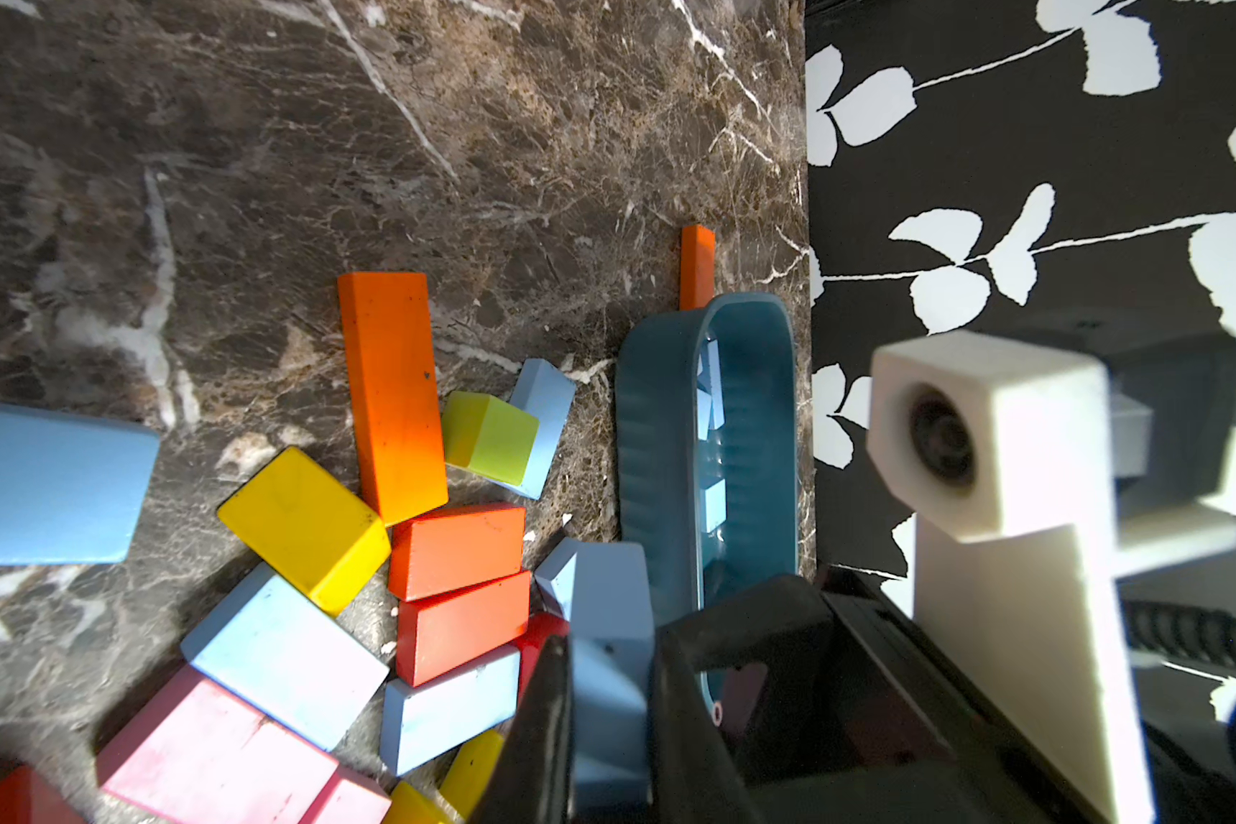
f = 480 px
Q: In the image, to move the light-blue cube at column 49, row 478 to the orange bar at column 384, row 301, is the direction down or up?
A: Up
Q: With the light-blue cube at column 49, row 478 as reference, answer right or left: where is the orange bar in the image?
A: Right
Q: Looking at the light-blue cube at column 49, row 478, would the orange bar have to come closer to the camera or go farther from it to end up there?
A: Closer
